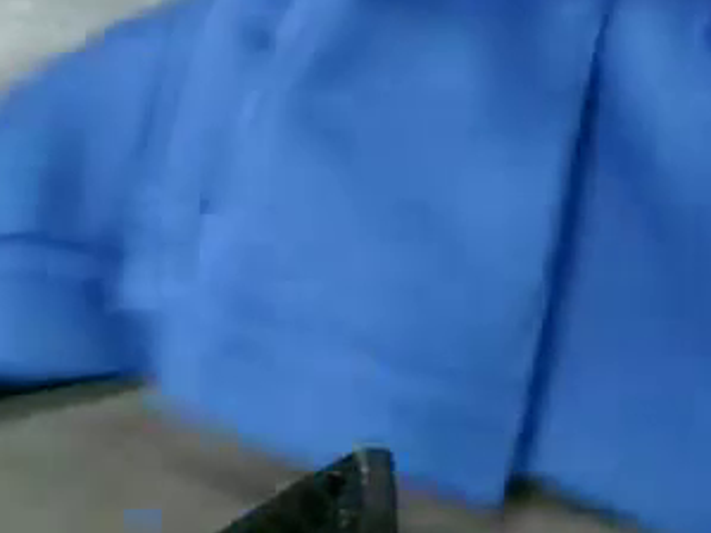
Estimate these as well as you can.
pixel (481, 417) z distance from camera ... 16.0 centimeters
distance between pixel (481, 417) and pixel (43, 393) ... 6.7 centimeters
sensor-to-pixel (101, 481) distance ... 16.8 centimeters
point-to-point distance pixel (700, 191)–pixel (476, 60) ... 3.9 centimeters
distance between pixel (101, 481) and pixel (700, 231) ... 9.9 centimeters
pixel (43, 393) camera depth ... 17.0 centimeters
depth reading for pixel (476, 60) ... 16.0 centimeters
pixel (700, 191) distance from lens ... 15.9 centimeters
